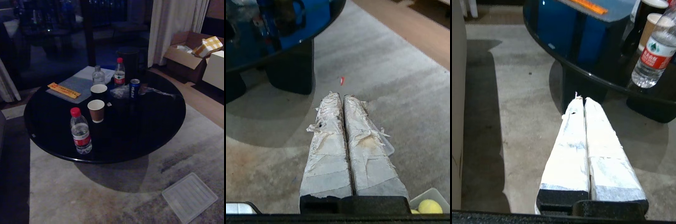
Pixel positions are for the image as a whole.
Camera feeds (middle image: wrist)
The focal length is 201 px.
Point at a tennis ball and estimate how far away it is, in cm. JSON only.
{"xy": [428, 206], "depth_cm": 60.0}
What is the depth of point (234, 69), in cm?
49.9
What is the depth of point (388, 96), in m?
0.974
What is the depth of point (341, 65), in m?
1.167
